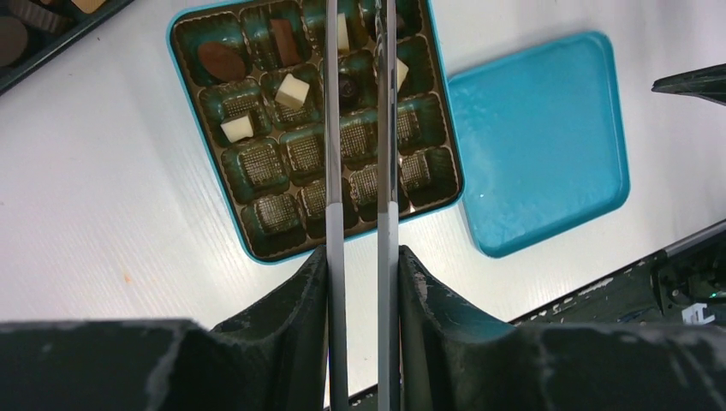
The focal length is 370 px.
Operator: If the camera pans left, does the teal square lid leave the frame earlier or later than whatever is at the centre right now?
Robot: Earlier.
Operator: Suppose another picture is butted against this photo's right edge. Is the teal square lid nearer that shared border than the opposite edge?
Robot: Yes.
